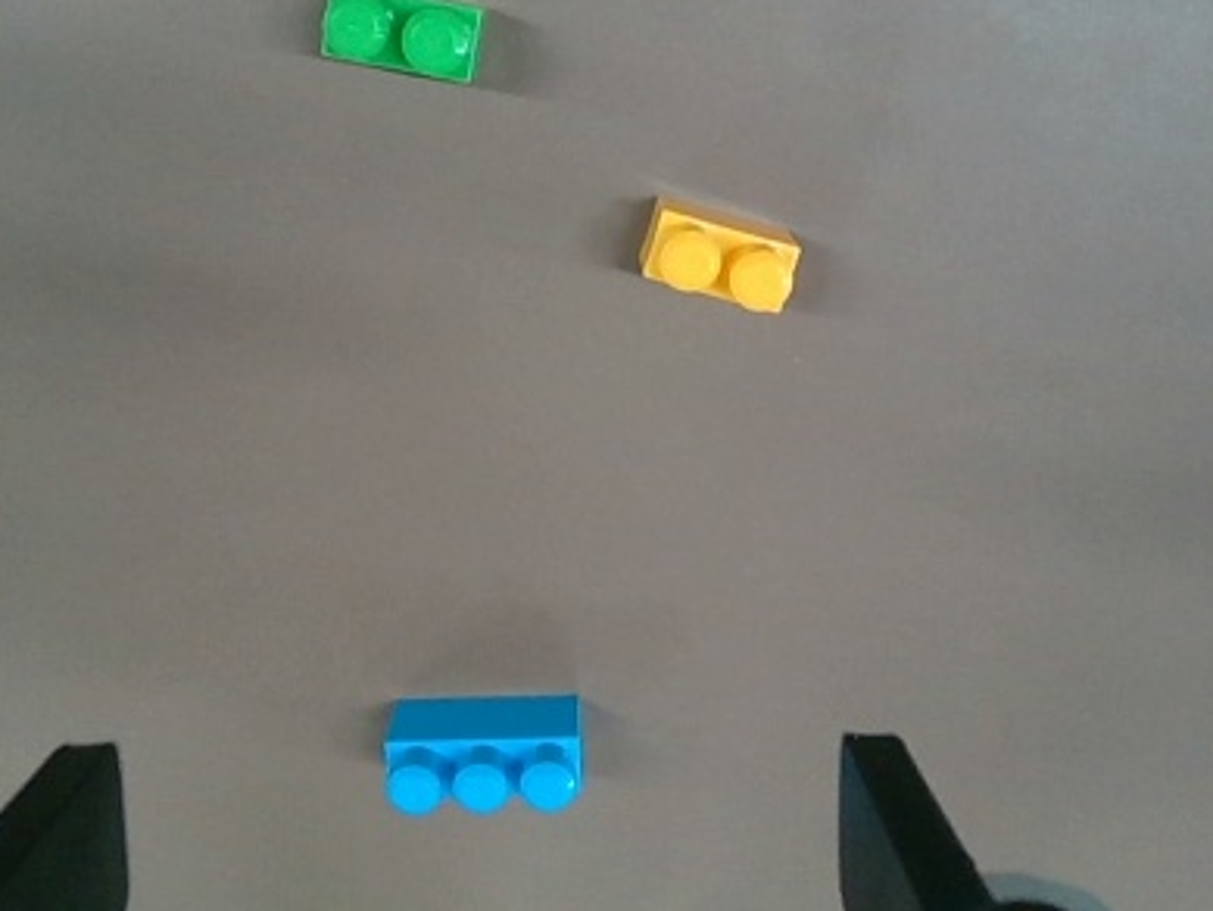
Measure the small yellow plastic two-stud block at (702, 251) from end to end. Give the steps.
Real size ≈ 6.5 cm
Opposite edges: (646, 236), (793, 277)
Size in the image = sqrt((793 - 646)^2 + (277 - 236)^2) = 153 px
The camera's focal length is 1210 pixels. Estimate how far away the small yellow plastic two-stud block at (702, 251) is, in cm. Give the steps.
Depth = focal length * real size / size in the image = 1210 * 6.5 / 153 = 51.4 cm
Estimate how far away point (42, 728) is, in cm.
62.3
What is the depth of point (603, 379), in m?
0.575
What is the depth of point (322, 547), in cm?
59.7
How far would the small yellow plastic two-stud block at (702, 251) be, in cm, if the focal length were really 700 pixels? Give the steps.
Depth = focal length * real size / size in the image = 700 * 6.5 / 153 = 29.7 cm
